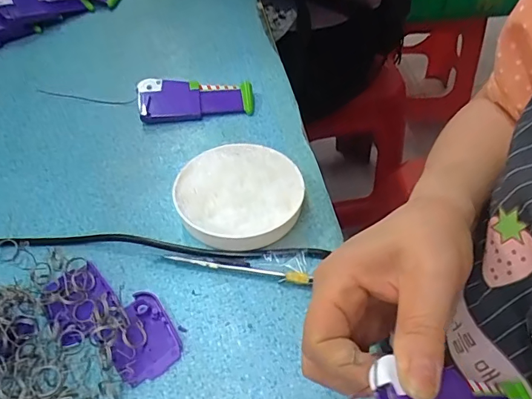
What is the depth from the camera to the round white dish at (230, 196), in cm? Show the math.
Opposite edges: (172, 195), (305, 195)
Physical span parallel to the image plane: about 11.4 cm
Span in pixels = 305 - 172 = 133 px
Focal length: about 460 px
Depth = focal length * physical span / span in pixels = 460 * 11.4 / 133 = 39.4 cm
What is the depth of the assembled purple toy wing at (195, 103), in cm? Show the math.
Opposite edges: (137, 101), (253, 92)
Physical span parallel to the image plane: about 12.5 cm
Span in pixels = sqrt((253 - 137)^2 + (101 - 92)^2) = 116 px
Depth = focal length * physical span / span in pixels = 460 * 12.5 / 116 = 49.6 cm
